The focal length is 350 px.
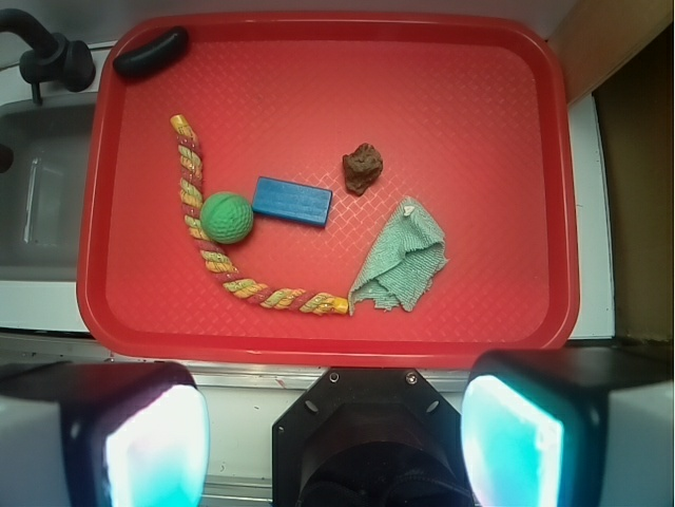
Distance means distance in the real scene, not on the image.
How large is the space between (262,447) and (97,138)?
29.8 centimetres

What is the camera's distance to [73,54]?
0.997ft

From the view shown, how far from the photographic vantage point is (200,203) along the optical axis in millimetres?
290

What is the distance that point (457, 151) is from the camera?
0.941ft

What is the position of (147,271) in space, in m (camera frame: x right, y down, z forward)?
(-0.146, 0.011, 0.289)

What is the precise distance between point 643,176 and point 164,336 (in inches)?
16.07

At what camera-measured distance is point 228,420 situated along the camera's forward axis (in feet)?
0.90

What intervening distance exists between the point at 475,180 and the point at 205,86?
0.25 meters

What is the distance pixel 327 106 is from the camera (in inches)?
11.57

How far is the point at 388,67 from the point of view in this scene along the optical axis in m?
0.30

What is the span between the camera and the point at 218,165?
0.29m

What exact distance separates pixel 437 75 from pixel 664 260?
233 millimetres

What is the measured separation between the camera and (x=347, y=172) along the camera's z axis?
0.27m

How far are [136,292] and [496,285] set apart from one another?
297 millimetres

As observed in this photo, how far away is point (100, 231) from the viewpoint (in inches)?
11.49

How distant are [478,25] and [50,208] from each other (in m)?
0.43

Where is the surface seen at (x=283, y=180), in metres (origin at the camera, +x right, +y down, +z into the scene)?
(-0.031, -0.065, 0.289)

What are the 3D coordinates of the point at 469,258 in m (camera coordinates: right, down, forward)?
(0.121, 0.000, 0.280)
